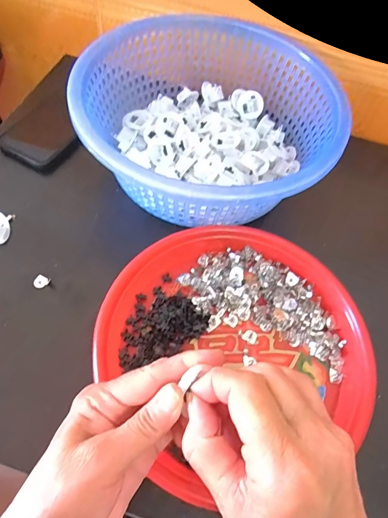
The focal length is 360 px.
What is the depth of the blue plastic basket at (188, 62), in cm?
40.1
